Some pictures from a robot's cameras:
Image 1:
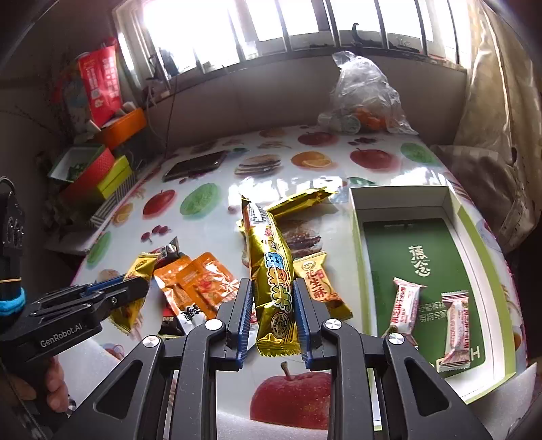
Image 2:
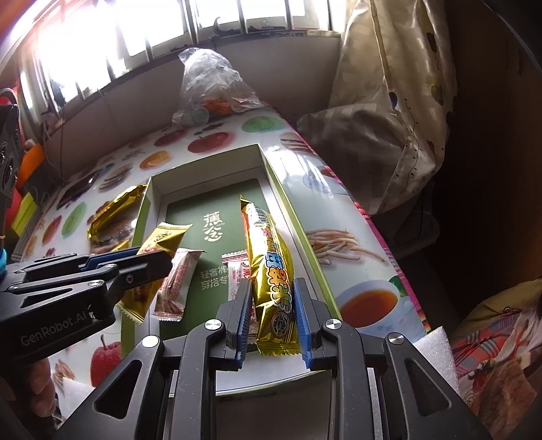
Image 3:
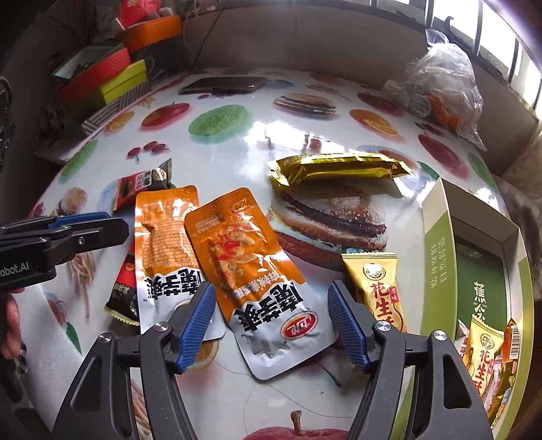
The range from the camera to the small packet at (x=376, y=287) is 4.1 inches.
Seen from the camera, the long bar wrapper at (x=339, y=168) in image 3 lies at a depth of 6.4 inches.
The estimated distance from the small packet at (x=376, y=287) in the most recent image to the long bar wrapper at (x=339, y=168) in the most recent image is 4.0 inches.
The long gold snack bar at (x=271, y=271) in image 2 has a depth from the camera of 4.7 inches.
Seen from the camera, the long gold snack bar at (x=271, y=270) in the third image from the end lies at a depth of 4.7 inches.
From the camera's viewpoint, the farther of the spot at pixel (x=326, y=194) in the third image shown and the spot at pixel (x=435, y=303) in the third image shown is the spot at pixel (x=326, y=194) in the third image shown.
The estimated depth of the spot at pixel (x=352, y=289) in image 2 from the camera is 5.8 inches.
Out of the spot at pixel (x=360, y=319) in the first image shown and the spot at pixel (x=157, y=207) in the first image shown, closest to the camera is the spot at pixel (x=360, y=319) in the first image shown.
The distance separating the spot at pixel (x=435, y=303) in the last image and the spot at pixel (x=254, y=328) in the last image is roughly 4.6 inches.
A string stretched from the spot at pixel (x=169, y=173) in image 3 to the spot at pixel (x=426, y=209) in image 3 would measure 9.2 inches.
